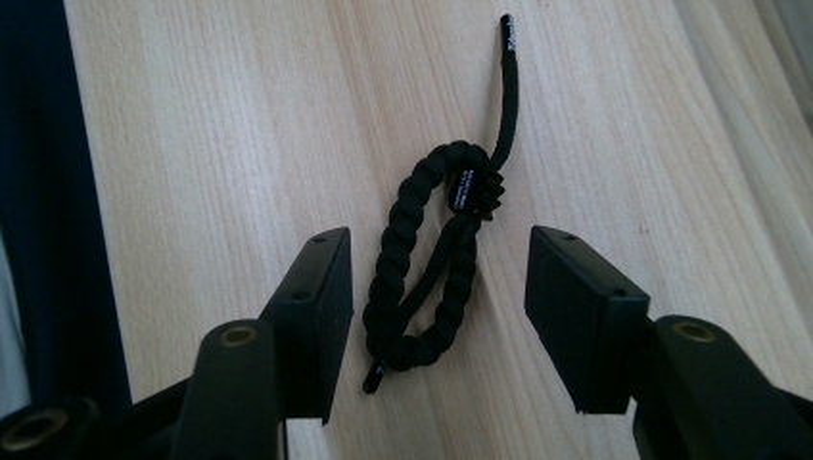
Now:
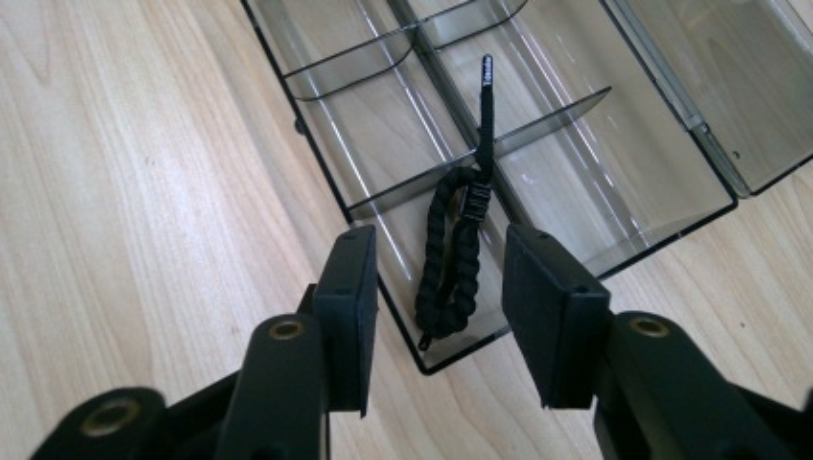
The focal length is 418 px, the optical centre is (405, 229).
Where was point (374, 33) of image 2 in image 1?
out of view
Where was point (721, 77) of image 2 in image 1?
out of view
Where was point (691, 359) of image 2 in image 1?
on the gripper
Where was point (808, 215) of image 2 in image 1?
out of view
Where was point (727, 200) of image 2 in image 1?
out of view
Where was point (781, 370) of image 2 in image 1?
out of view
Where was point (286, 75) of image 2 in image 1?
out of view
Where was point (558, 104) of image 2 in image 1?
out of view
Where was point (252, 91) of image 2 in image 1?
out of view
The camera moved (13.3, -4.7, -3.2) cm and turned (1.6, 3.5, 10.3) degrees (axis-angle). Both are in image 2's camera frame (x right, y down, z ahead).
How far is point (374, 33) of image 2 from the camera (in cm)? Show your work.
Same point in image 1: out of view, so can't triangulate
Depth ≈ 19.7 cm
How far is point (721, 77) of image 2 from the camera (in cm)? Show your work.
Same point in image 1: out of view, so can't triangulate
Depth ≈ 20.8 cm
